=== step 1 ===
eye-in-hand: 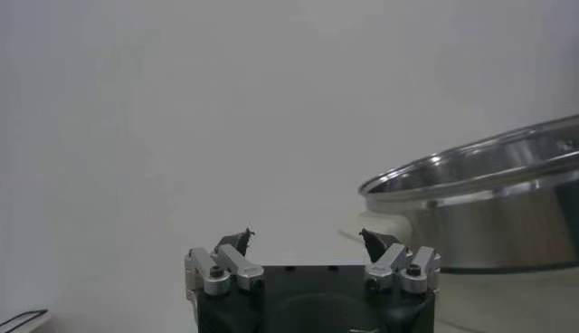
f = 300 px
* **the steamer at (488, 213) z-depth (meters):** 0.22
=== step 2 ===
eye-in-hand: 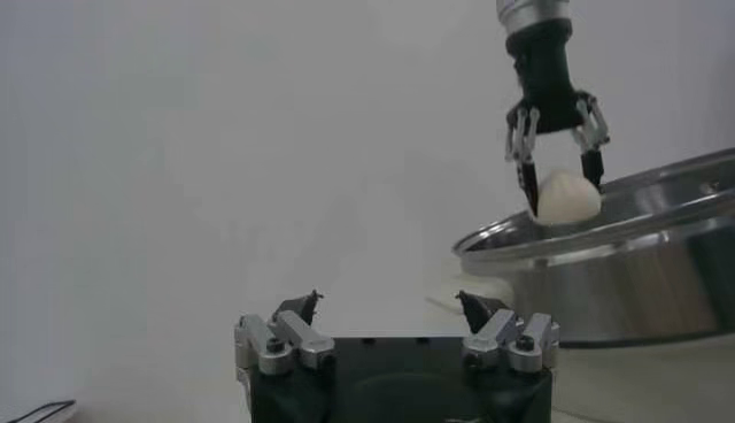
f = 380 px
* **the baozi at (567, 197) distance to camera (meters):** 0.37
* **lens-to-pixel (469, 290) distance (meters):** 0.30
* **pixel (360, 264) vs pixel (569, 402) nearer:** pixel (569, 402)
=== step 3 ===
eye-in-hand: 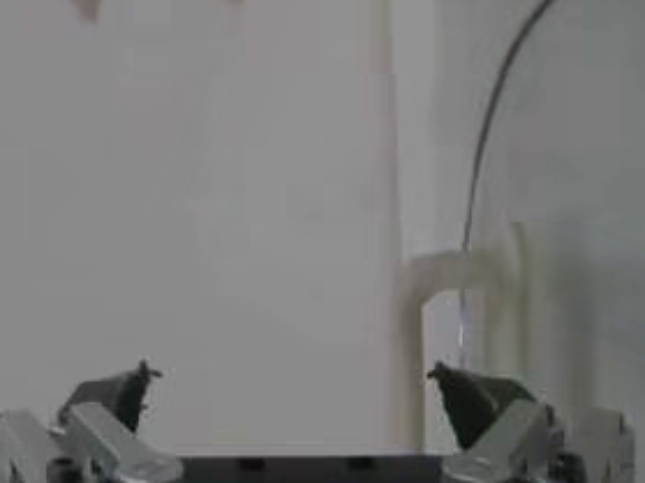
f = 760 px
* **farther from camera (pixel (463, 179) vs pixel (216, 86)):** pixel (216, 86)
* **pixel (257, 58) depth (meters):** 0.59
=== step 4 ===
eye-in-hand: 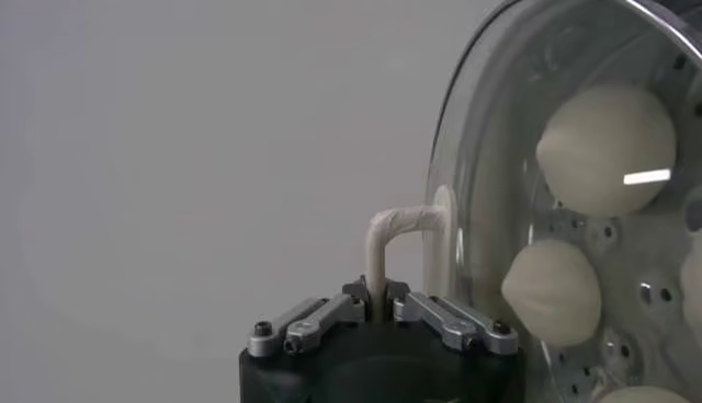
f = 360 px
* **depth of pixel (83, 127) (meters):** 0.51
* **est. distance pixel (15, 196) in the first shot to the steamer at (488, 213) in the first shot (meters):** 0.72
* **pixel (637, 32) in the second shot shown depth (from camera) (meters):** 0.70
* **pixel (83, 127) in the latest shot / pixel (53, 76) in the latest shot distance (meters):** 0.09
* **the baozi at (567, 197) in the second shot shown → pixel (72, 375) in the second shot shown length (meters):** 0.72
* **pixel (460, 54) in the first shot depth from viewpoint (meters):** 0.67
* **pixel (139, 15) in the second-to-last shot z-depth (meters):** 0.58
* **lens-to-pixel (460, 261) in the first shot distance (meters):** 0.23
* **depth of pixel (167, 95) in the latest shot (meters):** 0.52
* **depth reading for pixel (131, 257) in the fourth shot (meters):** 0.50
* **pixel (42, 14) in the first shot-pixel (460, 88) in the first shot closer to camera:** pixel (42, 14) in the first shot
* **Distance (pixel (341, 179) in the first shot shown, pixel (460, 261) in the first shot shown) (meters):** 0.39
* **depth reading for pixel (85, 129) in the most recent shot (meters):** 0.51
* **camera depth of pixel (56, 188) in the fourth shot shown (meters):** 0.50
